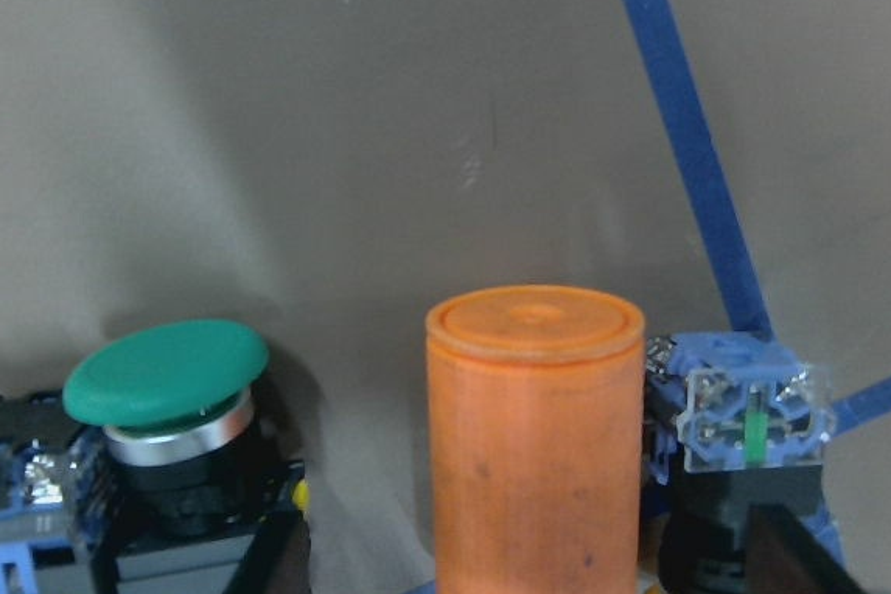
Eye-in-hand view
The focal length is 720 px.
please estimate depth for the green-capped button
A rough figure will do.
Answer: around 147mm
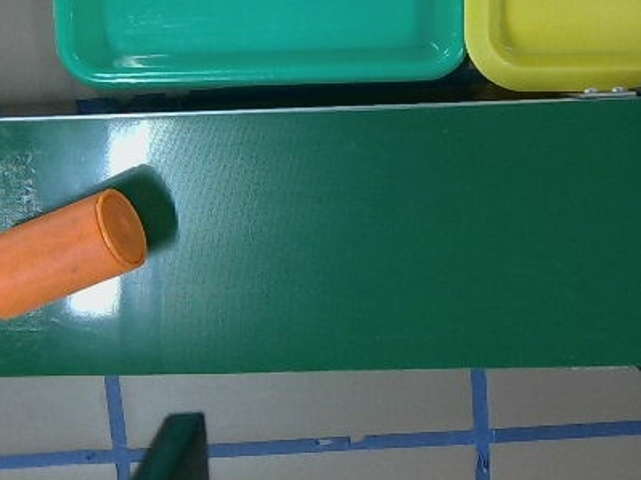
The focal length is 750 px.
please estimate depth for the plain orange cylinder
A rough figure will do.
Answer: around 394mm
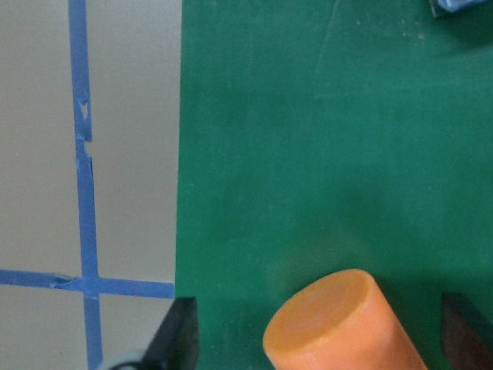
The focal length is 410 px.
please estimate depth for the plain orange cylinder
A rough figure will do.
Answer: around 132mm
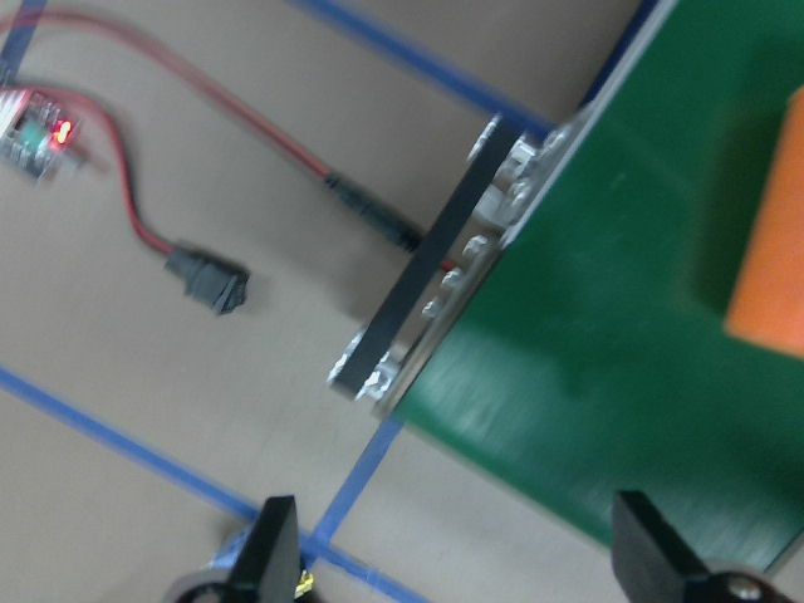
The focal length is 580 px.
please estimate depth for the plain orange cylinder
A rough figure will do.
Answer: around 196mm
